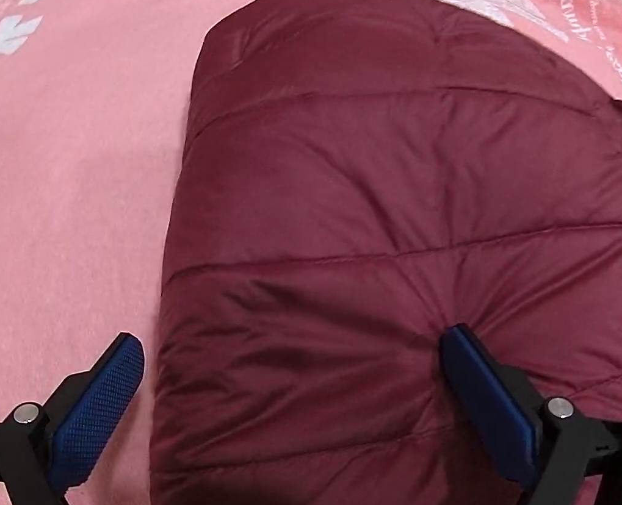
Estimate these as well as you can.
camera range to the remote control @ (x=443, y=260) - no remote control in this image
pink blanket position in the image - (x=15, y=194)
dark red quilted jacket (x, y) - (x=412, y=224)
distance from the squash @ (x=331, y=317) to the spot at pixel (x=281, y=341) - no squash in view
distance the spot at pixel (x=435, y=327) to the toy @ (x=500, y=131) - not in this picture
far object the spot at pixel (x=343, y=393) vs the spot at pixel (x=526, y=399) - the spot at pixel (x=343, y=393)
